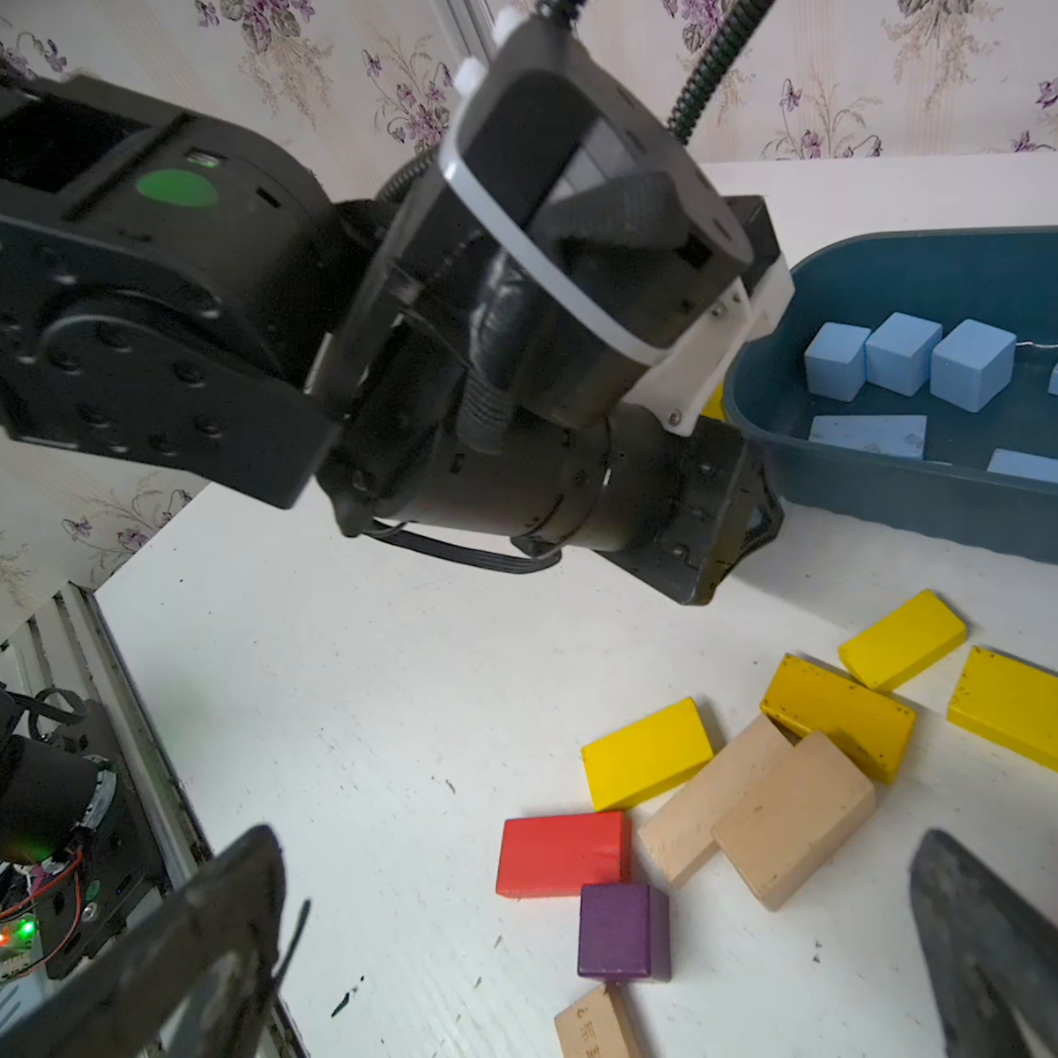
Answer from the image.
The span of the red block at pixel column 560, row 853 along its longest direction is 6.3 cm.
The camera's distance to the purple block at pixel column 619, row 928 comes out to 23.2 cm.
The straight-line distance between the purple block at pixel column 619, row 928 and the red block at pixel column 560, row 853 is 4.5 cm.
